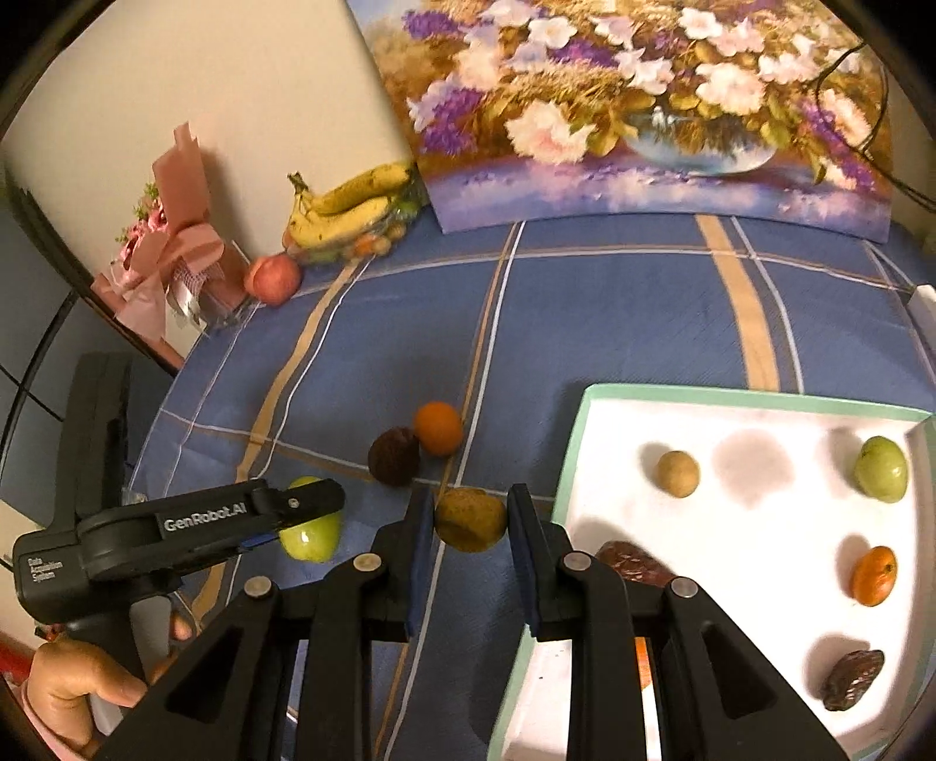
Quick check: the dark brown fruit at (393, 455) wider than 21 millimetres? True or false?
true
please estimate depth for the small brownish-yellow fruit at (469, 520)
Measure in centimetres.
11 centimetres
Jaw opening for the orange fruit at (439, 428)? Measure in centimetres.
3 centimetres
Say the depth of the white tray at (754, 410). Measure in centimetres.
16 centimetres
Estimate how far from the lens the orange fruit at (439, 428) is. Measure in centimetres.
22 centimetres
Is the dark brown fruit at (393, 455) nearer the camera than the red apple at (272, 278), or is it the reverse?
the dark brown fruit
